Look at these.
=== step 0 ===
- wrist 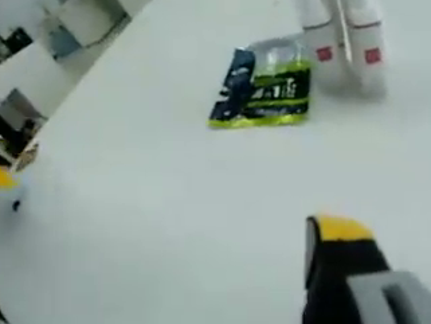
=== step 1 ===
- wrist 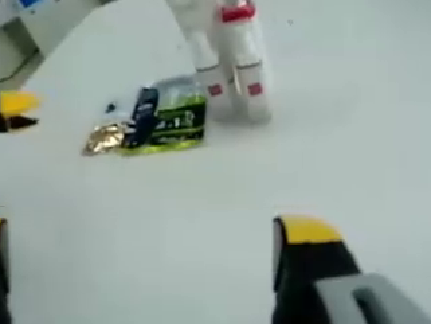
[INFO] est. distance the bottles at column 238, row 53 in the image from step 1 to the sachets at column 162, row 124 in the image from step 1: 150 mm
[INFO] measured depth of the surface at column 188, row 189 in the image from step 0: 278 mm
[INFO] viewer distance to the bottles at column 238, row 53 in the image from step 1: 269 mm
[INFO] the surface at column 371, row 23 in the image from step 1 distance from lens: 391 mm
